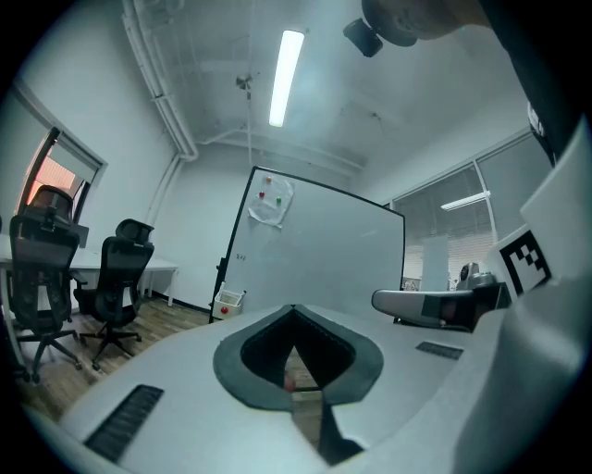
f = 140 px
shallower of the point at x=294, y=310 and the surface at x=289, y=130:
the point at x=294, y=310
true distance the point at x=294, y=310 to the surface at x=204, y=130:
3.50m
distance between the surface at x=183, y=280 and the surface at x=211, y=255:
0.70m
closer one (the surface at x=204, y=130, the surface at x=301, y=302):
the surface at x=301, y=302
camera-to-surface at x=184, y=206 distance:
2.16m
distance from camera to the surface at x=211, y=255:
2.18m
